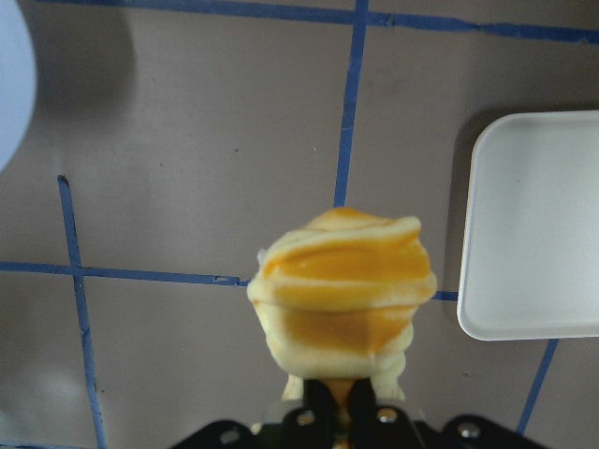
How long would a straight line from the spot at [457, 424] to the spot at [553, 83] be? In cm, please. No need to be exact.
33
what depth is the spot at [457, 424] at
In cm, please. No need to be exact.
11
depth of the spot at [210, 304]
In cm, please. No need to be exact.
43
For this image, determine the depth of the spot at [314, 349]. In cm, please. No need to be exact.
14
